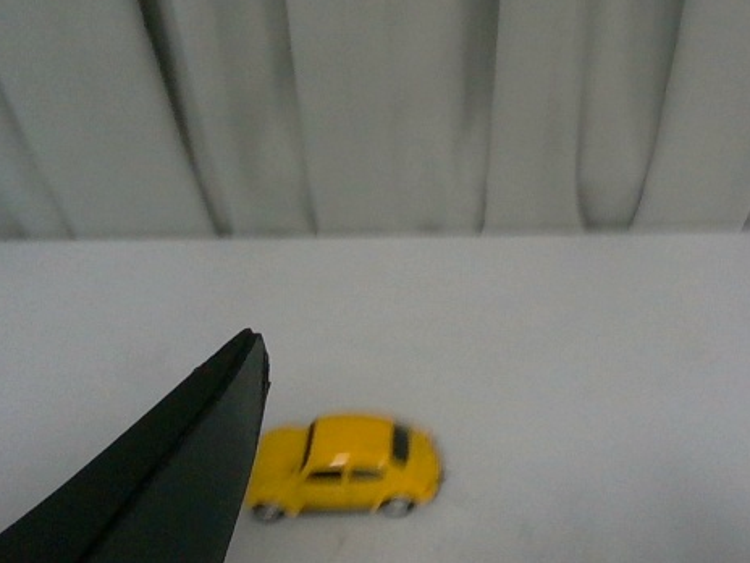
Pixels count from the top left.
Please report the distance between the lens and the yellow beetle toy.
1. 3 inches 2. 13 inches 3. 7 inches 4. 27 inches
2
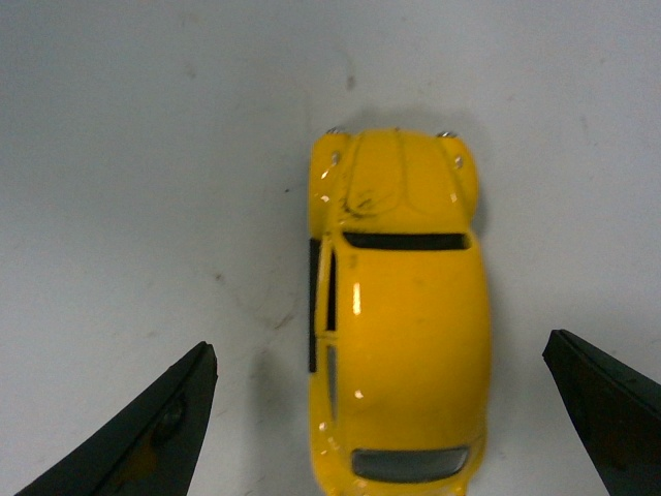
Please report the distance between the lens and the yellow toy car located at (x=398, y=321). A rough figure will do.
3 inches.
